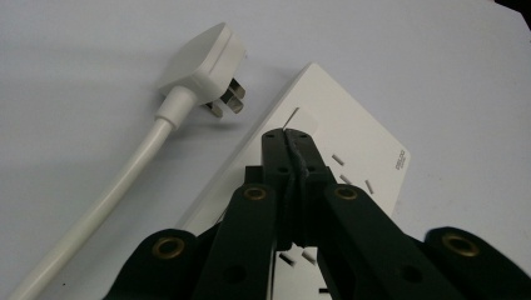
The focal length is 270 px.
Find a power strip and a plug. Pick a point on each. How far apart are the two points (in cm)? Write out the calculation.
Power strip: at (366, 156), depth ~ 14.8 cm
Plug: at (199, 71), depth ~ 10.9 cm
Offset across the image ~ 8.9 cm
Depth offset = 14.8 - 10.9 = 3.9 cm
Distance = sqrt(offset across the image**2 + depth offset**2) = sqrt(8.9**2 + 3.9**2) = 9.7 cm
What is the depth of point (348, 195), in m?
0.07
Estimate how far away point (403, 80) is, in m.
0.23
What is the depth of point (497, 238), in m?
0.22
